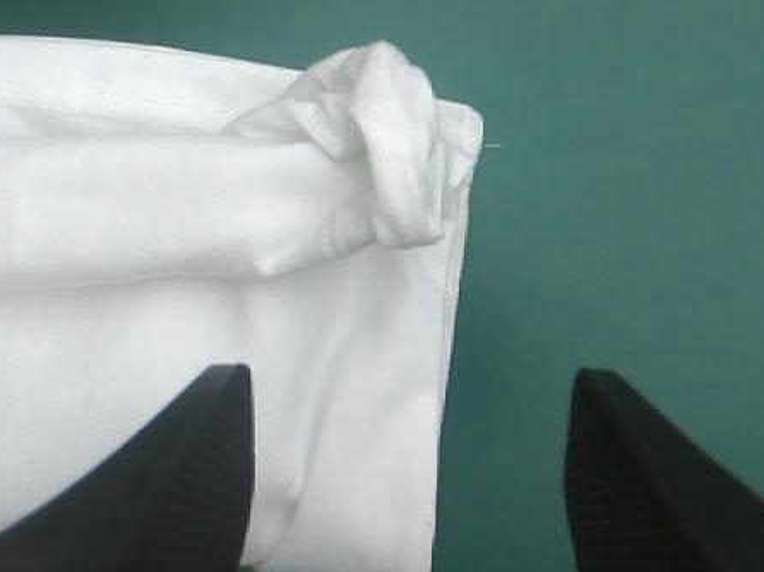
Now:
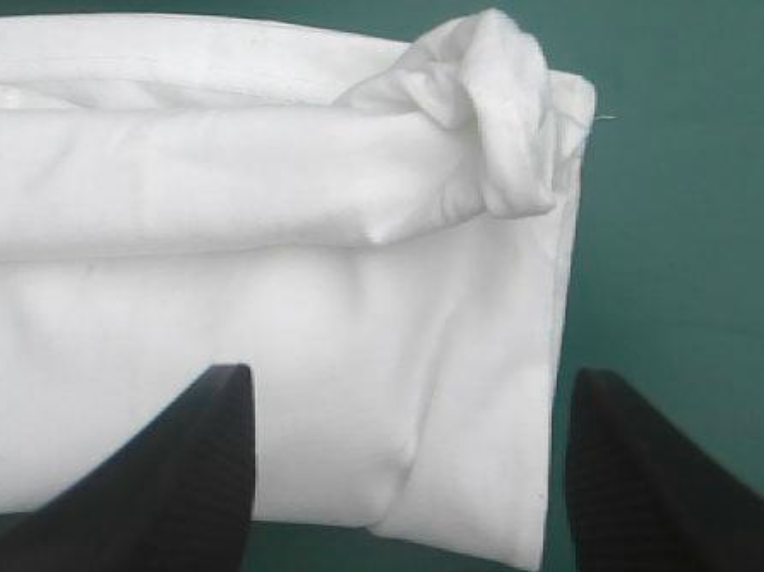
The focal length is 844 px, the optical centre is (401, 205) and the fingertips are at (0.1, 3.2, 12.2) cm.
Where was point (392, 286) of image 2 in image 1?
[280, 318]
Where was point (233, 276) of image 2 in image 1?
[112, 312]
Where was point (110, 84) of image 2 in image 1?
out of view
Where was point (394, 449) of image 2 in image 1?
[282, 482]
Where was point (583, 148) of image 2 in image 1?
[471, 177]
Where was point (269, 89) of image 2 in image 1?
[154, 116]
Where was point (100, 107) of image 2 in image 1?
out of view
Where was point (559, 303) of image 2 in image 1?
[447, 330]
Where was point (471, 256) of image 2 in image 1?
[361, 285]
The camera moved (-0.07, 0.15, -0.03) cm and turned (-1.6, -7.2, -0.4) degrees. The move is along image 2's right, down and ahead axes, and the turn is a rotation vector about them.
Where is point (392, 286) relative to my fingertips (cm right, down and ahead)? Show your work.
Match in image 1: (280, 318)
Lens distortion: small
With the camera's turn undone = (280, 318) rotated by (1.6, 7.2, 0.4) degrees = (386, 293)
Shift in y = 293 − 286 = 7 px, too small to triangulate
Estimated depth ≈ 24.0 cm
Right of the camera = (x − centre x) × depth ÷ focal length = (392 − 401) × 24.0 ÷ 844 = -0.3 cm
Down from the camera = (y − centre y) × depth ÷ focal length = (286 − 205) × 24.0 ÷ 844 = 2.3 cm
Offset = (right, down, depth) − fingertips = (-0.3, 2.3, 24.0) − (0.1, 3.2, 12.2) = (-0.4, -0.9, 11.8) cm
Between the fingers? no
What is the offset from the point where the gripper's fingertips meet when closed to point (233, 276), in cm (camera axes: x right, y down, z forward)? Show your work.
Match in image 1: (112, 312)
Lens distortion: small
With the camera's turn undone = (112, 312) rotated by (1.6, 7.2, 0.4) degrees = (226, 283)
Shift in x = 226 − 233 = -7 px, too small to triangulate
Estimated depth ≈ 24.1 cm
Right of the camera = (x − centre x) × depth ÷ focal length = (233 − 401) × 24.1 ÷ 844 = -4.8 cm
Down from the camera = (y − centre y) × depth ÷ focal length = (276 − 205) × 24.1 ÷ 844 = 2.0 cm
Offset = (right, down, depth) − fingertips = (-4.8, 2.0, 24.1) − (0.1, 3.2, 12.2) = (-4.9, -1.2, 11.9) cm
Between the fingers? no
